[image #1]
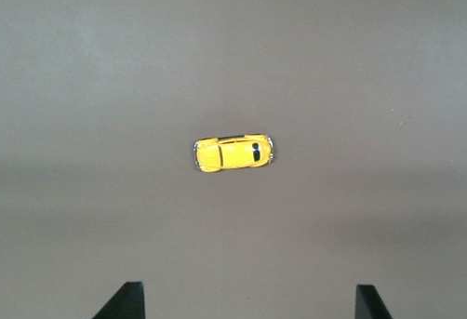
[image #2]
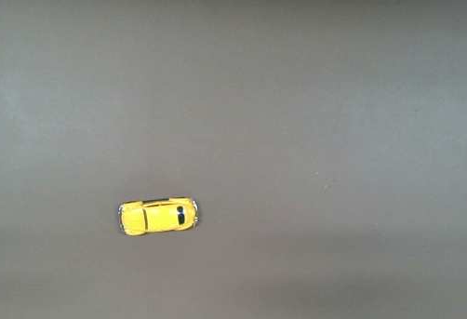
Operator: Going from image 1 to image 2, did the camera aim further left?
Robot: No.
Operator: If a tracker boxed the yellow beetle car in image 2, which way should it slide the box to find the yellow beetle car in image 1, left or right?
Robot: Right.
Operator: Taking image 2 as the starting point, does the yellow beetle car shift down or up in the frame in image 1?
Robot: Up.
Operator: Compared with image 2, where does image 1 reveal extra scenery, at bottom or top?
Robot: Bottom.
